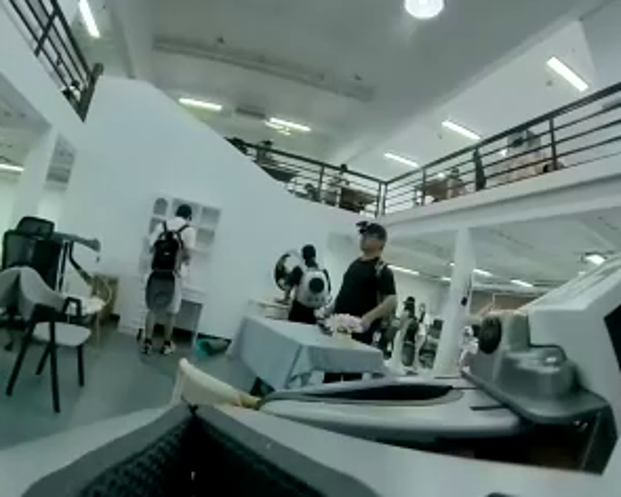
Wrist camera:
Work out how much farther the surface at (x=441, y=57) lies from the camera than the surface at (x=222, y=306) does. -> Around 1.73 m deeper.
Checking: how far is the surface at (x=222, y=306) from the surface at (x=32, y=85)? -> approx 3.75 m
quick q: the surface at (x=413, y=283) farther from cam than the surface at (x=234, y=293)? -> Yes.
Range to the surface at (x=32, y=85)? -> Depth: 2.26 m.
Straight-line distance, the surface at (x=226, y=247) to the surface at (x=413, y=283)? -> About 5.85 m.
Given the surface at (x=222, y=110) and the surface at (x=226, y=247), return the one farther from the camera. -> The more distant is the surface at (x=222, y=110).
